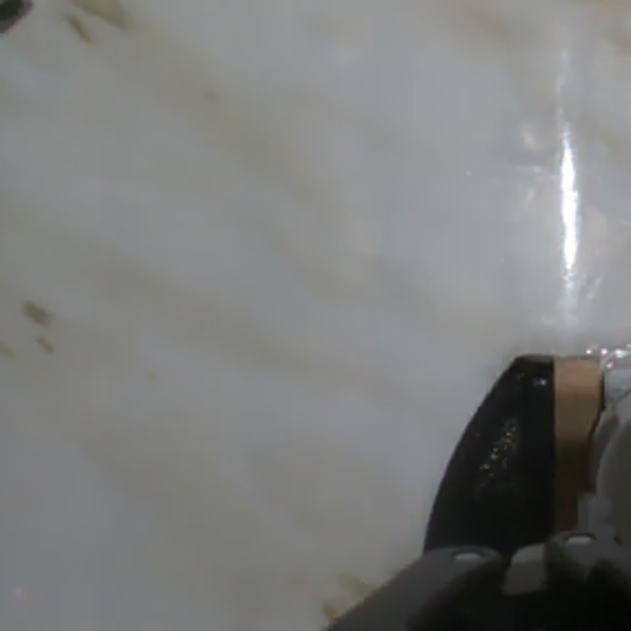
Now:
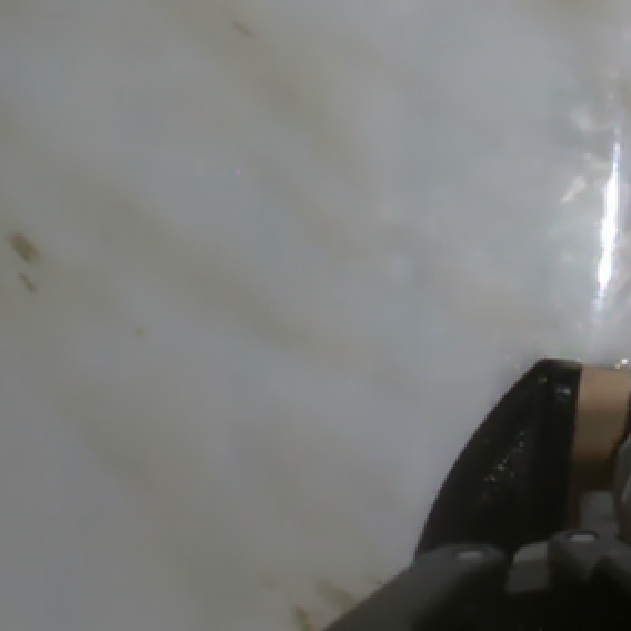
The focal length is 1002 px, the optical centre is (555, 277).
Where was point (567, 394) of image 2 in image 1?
[544, 385]
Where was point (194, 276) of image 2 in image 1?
[195, 323]
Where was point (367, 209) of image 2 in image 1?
[343, 243]
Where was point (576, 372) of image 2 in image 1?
[549, 364]
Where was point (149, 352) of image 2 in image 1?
[164, 396]
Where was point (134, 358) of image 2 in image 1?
[151, 403]
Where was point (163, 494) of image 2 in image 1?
[193, 521]
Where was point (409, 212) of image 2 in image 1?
[382, 240]
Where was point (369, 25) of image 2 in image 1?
[324, 76]
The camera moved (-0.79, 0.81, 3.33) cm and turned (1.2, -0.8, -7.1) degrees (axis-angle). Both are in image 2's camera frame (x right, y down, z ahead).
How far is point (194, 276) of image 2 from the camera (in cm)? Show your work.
In image 1: (195, 323)
Lens distortion: small
With the camera's turn undone = (195, 323) rotated by (-1.2, 0.8, 7.1) degrees = (206, 300)
Disparity in y = 300 - 276 = 24 px
Pixels from centre = 300 - 277 = 23 px
Depth = (focal length * move down - pixels from centre * move ahead) / disparity = (1002 * 0.81 - 23 * 3.33) / 24 = (811.62 - 76.59) / 24 = 735.03 / 24 = 30.6 cm
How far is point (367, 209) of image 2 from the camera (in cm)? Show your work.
In image 1: (343, 243)
Lens distortion: small
With the camera's turn undone = (343, 243) rotated by (-1.2, 0.8, 7.1) degrees = (362, 239)
Disparity in y = 239 - 209 = 30 px
Pixels from centre = 239 - 277 = -38 px
Depth = (focal length * move down - pixels from centre * move ahead) / disparity = (1002 * 0.81 - (-38) * 3.33) / 30 = (811.62 - (-126.54)) / 30 = 938.16 / 30 = 31.3 cm
